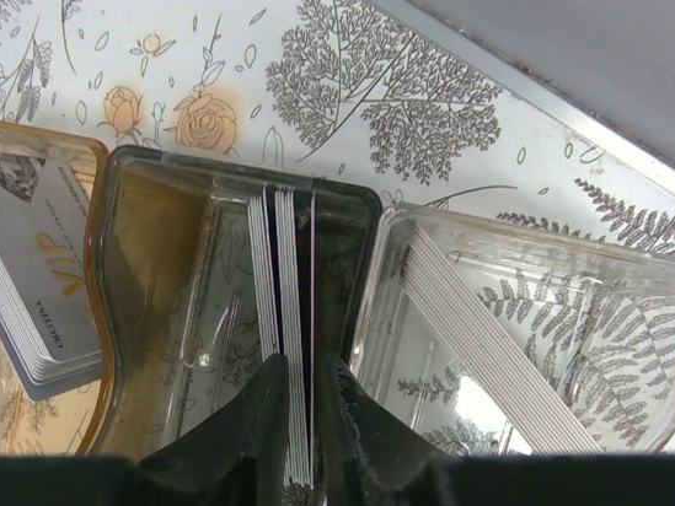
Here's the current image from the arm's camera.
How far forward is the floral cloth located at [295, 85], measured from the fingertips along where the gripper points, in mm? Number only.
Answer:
113
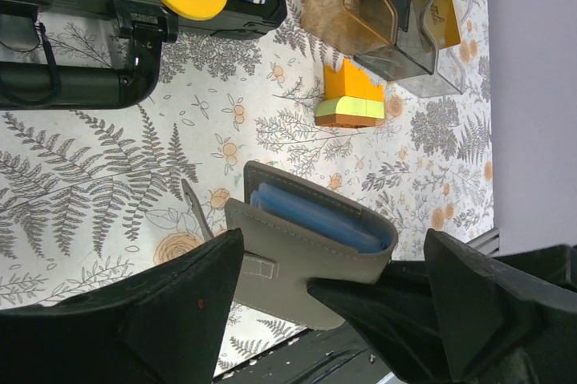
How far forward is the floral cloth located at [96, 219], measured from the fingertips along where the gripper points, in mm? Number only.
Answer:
57
